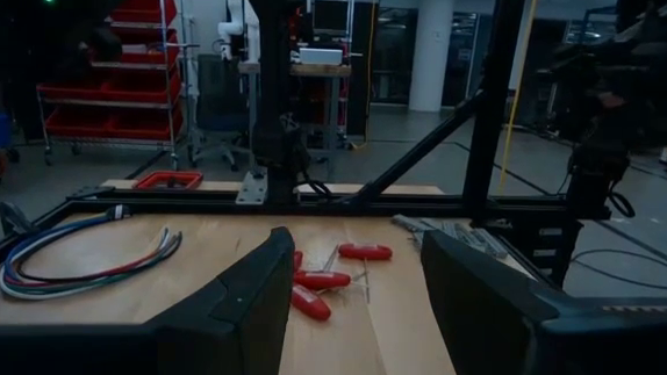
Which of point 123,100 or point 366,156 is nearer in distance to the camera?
point 123,100

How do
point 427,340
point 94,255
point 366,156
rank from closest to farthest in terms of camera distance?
1. point 427,340
2. point 94,255
3. point 366,156

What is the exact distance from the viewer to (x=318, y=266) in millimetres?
520

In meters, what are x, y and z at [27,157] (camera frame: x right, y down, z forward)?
(-2.834, -0.280, 3.384)

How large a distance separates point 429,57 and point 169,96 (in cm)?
353.9

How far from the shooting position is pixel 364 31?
389.4 centimetres

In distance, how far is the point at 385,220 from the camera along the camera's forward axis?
0.677m

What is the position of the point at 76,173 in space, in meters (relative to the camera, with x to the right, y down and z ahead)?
(-2.131, -0.116, 3.044)

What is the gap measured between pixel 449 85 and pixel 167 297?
217.57 inches

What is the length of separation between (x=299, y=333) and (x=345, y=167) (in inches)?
121.03

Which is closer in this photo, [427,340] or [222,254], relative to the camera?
[427,340]

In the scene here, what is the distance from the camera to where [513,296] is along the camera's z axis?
0.225 ft

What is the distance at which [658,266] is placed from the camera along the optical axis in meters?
2.122

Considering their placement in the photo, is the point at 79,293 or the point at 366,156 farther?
the point at 366,156

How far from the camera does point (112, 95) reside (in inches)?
124.08

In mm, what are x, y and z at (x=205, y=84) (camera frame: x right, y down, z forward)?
(-1180, -951, 3412)

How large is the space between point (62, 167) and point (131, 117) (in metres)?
0.711

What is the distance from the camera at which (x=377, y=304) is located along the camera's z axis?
0.445 m

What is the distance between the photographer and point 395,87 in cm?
533.8

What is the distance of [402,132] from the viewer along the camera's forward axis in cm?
460.4

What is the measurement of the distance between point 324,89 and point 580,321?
3.216m

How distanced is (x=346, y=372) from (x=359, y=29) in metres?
3.979

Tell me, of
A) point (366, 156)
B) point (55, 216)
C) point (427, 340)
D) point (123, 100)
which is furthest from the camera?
point (366, 156)
